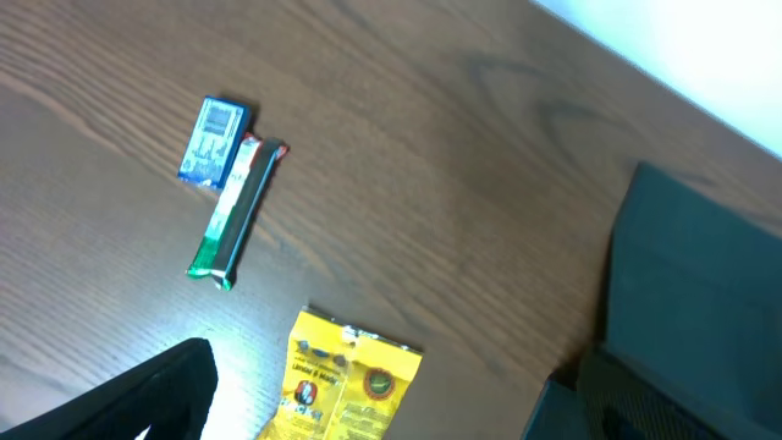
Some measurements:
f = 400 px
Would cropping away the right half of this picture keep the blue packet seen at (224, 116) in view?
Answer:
Yes
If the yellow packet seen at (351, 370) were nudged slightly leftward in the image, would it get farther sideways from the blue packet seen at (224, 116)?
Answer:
No
